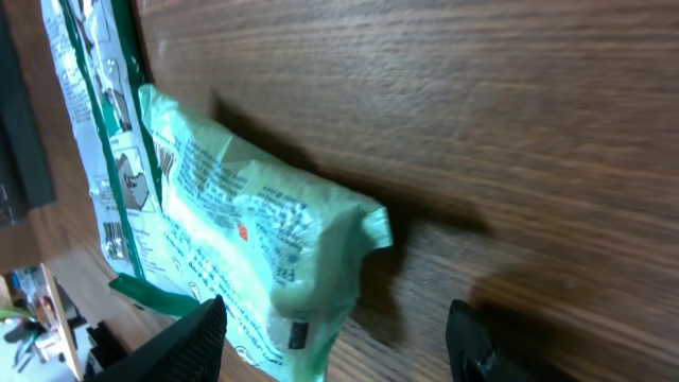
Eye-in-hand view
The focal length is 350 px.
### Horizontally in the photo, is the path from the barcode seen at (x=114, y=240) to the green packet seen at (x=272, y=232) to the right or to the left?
right

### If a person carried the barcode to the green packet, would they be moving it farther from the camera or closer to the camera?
closer

